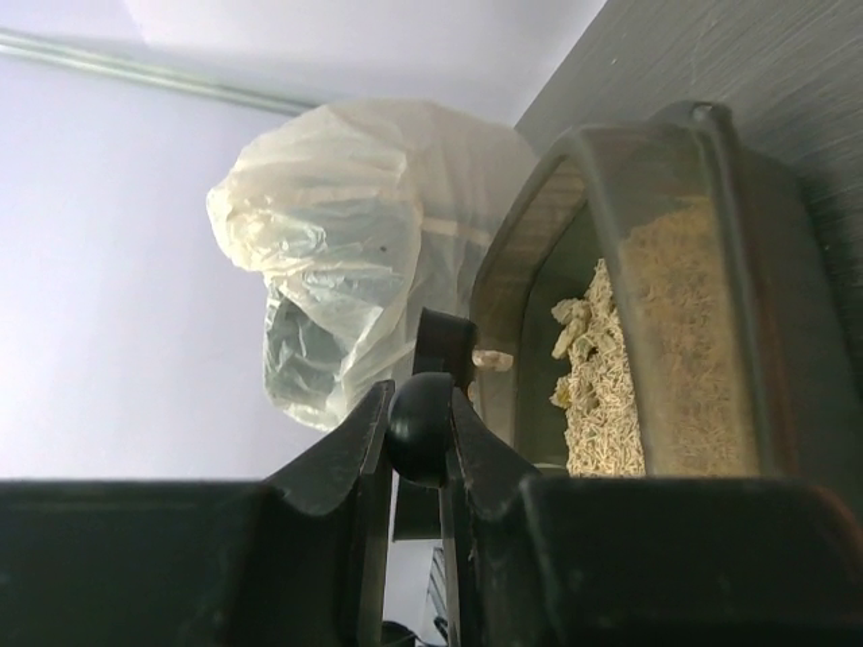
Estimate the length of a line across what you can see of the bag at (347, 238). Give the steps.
Physical size ≈ 22.5 cm
Edge pixels: (265, 325), (466, 114)
Size in pixels = √((466 − 265)² + (325 − 114)²) = 291 px
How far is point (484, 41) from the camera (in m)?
0.697
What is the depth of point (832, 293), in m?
0.226
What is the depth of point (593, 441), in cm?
36.0
